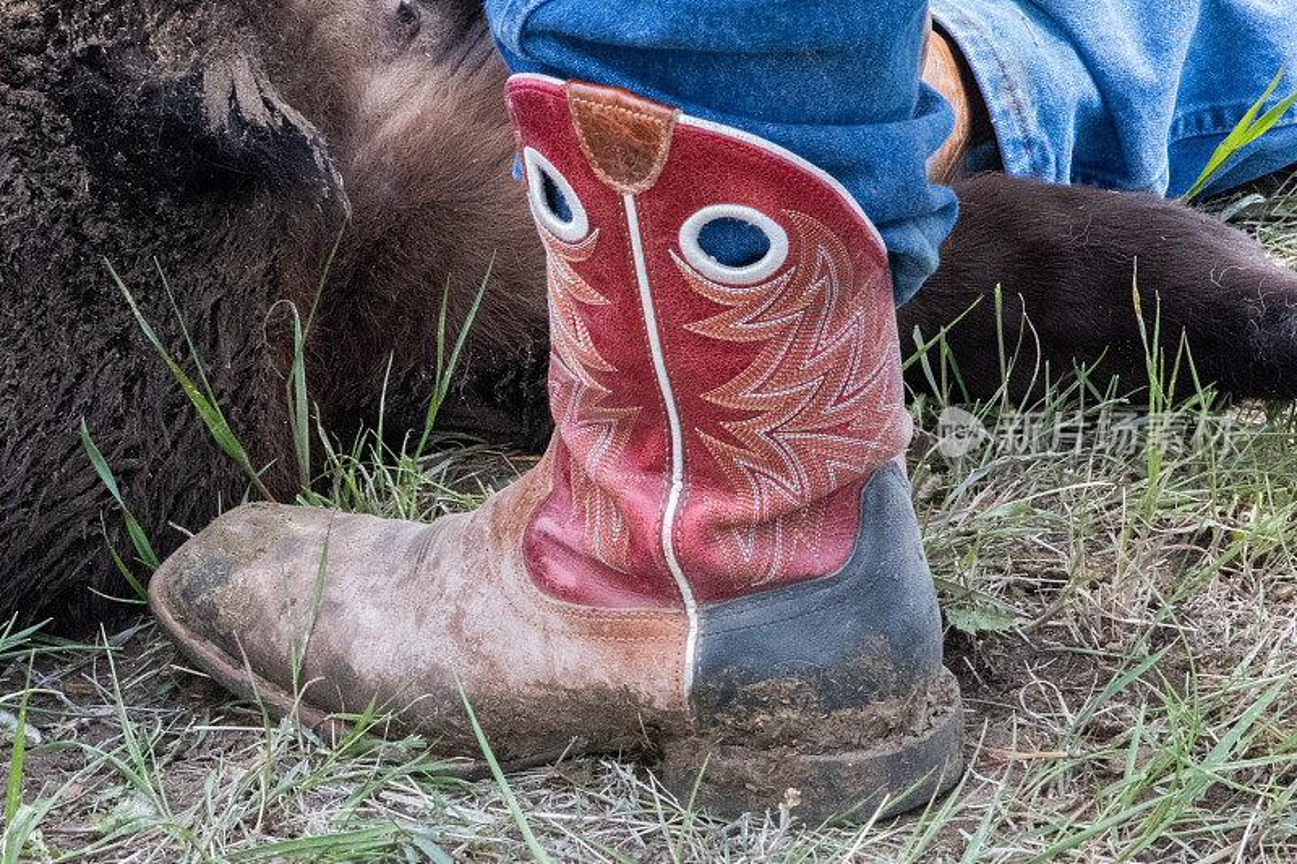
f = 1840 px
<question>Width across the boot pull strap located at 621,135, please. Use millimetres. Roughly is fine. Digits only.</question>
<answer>44</answer>
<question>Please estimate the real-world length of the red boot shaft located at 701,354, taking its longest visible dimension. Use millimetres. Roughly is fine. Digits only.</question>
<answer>185</answer>
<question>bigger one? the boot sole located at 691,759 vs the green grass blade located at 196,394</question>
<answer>boot sole</answer>
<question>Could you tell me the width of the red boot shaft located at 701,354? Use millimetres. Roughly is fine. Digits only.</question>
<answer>128</answer>
